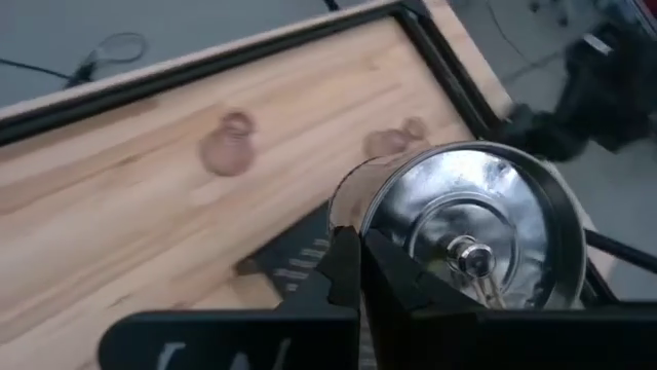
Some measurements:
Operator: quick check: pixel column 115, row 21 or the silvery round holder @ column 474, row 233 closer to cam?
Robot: silvery round holder @ column 474, row 233
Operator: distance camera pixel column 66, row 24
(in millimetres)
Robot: 1193
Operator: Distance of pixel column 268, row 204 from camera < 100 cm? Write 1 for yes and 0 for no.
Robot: 1
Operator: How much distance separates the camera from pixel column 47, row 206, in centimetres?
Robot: 34.9
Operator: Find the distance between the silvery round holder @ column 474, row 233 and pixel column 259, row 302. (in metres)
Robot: 0.347
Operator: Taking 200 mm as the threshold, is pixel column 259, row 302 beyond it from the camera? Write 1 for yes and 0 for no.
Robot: 1
